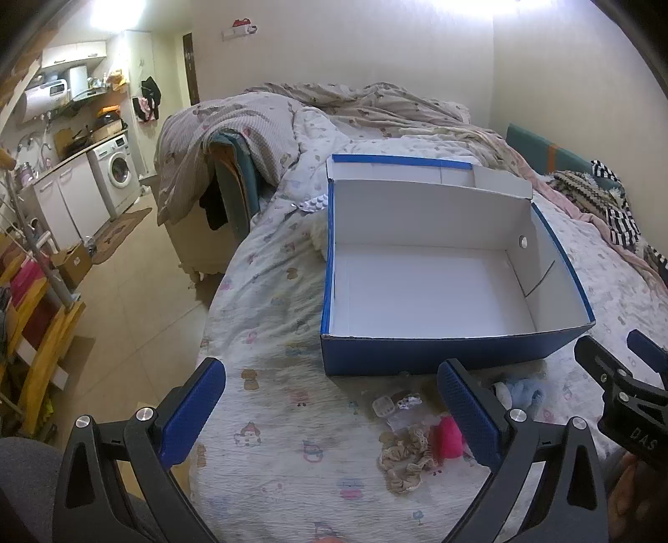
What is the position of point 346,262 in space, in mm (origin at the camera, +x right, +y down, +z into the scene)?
(24, -35, 400)

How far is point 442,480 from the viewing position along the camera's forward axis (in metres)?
0.189

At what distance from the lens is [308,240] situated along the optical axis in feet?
1.611

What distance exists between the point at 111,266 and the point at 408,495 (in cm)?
199.9

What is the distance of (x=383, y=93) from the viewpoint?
3.919 ft

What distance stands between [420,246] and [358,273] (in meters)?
0.124

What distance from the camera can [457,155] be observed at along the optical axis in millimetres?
874

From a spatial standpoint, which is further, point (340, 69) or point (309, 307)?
point (340, 69)

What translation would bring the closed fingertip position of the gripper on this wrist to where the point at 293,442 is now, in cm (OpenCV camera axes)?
(-4.0, 13.2, 10.4)

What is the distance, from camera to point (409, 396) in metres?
0.256

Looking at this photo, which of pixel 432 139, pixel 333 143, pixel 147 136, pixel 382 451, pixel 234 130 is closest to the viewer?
pixel 382 451

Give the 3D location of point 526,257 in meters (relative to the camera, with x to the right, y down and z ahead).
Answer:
(0.330, -0.045, 0.343)

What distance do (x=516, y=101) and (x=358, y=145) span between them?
1278 millimetres

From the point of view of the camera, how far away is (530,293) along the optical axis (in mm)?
331

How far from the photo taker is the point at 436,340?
0.192 meters

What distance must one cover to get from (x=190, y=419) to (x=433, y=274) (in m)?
0.377

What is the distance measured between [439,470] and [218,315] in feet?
1.179

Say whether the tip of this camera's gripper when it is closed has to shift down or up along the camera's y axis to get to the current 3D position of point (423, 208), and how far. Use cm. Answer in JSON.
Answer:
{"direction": "up", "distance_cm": 14.7}

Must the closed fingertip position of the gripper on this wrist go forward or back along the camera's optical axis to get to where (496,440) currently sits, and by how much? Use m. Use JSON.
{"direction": "back", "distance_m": 0.076}

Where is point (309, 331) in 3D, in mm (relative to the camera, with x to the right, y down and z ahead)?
(-29, 62, 336)

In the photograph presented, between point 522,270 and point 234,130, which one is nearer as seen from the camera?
point 522,270

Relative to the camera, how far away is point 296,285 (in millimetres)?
406

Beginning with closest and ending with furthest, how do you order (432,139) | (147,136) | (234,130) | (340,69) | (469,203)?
(469,203), (234,130), (432,139), (340,69), (147,136)

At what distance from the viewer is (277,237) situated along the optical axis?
0.489 metres

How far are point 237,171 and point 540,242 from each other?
616 mm

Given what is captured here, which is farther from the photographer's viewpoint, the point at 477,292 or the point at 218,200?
the point at 218,200

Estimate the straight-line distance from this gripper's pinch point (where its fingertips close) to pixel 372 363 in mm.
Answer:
133
